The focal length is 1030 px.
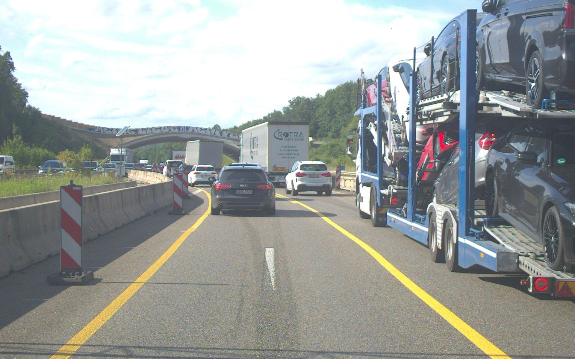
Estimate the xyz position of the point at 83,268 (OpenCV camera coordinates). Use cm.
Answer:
(-253, 115, 1282)

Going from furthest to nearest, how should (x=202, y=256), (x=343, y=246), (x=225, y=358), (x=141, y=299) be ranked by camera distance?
(x=343, y=246) → (x=202, y=256) → (x=141, y=299) → (x=225, y=358)

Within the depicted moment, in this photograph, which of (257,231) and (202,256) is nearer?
(202,256)

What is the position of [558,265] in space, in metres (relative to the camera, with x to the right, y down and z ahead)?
(2.82, 0.92, 10.61)

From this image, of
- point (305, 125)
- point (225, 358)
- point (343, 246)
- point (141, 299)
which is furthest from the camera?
point (305, 125)

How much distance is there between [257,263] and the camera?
15532mm

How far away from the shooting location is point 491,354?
8.25 metres

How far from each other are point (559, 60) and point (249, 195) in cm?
1828

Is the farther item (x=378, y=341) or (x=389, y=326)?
(x=389, y=326)

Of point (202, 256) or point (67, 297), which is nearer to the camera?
point (67, 297)

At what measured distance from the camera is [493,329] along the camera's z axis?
9.59m

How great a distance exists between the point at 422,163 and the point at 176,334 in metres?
9.63

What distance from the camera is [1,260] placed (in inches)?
542

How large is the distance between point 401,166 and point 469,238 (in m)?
8.79

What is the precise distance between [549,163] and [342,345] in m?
3.84

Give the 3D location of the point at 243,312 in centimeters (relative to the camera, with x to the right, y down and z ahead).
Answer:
(-44, 139, 1049)

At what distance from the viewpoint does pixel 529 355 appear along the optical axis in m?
8.21

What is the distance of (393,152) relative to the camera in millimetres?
23175

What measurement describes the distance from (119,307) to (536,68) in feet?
19.4

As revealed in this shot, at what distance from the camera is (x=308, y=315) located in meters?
10.2

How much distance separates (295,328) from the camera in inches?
376

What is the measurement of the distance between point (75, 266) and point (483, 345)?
5.97 metres

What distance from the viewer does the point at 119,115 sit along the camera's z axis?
12.9 metres
